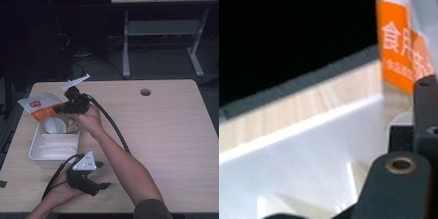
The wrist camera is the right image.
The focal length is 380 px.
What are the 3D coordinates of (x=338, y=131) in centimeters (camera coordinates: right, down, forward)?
(0.6, 1.1, 19.5)

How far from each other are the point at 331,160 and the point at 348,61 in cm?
91.4

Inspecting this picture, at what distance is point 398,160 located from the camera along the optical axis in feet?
0.240

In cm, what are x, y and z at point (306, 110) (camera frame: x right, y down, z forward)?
(-1.7, 0.0, 33.9)

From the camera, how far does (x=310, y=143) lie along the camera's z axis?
199 millimetres

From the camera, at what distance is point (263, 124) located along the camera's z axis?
35.0cm

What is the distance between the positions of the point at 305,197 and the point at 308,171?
0.024 meters

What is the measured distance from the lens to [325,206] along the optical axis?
0.788 feet

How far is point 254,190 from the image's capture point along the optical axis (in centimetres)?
22.0

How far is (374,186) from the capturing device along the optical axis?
0.218ft

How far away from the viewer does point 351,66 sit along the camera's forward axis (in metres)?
1.101

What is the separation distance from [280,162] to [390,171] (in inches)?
5.56

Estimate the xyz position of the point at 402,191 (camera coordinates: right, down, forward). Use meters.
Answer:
(0.013, 0.014, 0.064)

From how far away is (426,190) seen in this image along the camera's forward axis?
2.50 inches

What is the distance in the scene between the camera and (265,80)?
44.69 inches

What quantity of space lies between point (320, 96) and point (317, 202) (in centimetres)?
12.5
